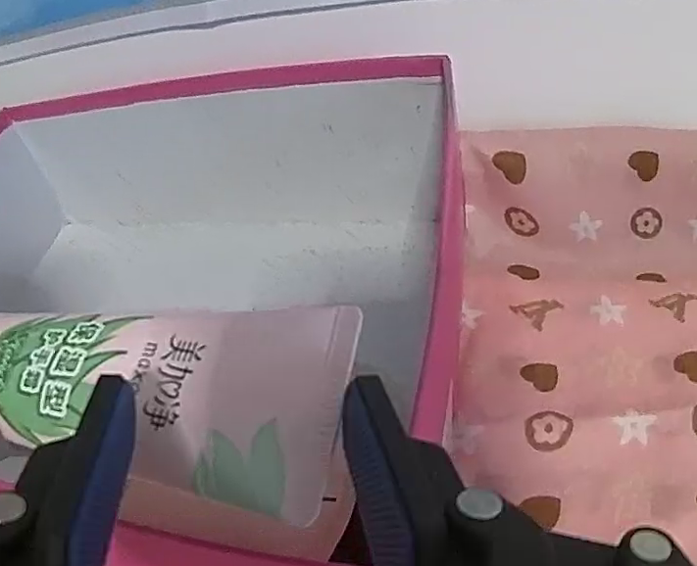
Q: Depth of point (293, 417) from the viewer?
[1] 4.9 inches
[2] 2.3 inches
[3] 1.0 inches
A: [1]
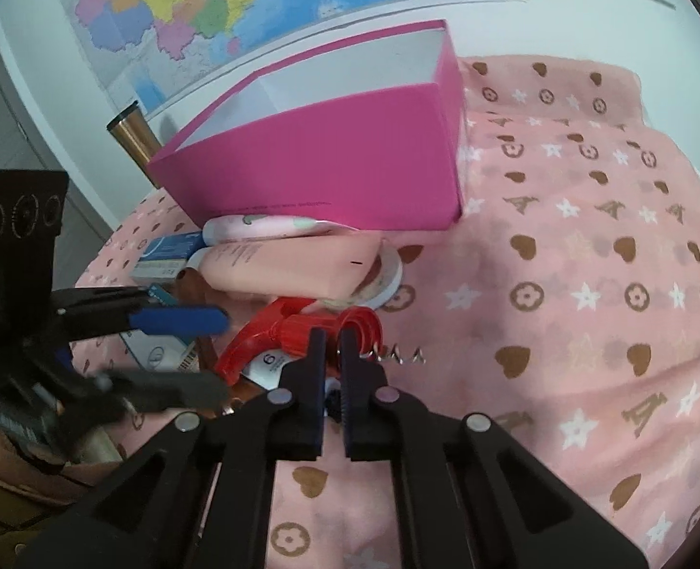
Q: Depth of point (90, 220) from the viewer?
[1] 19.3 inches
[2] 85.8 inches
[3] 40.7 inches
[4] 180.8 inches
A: [3]
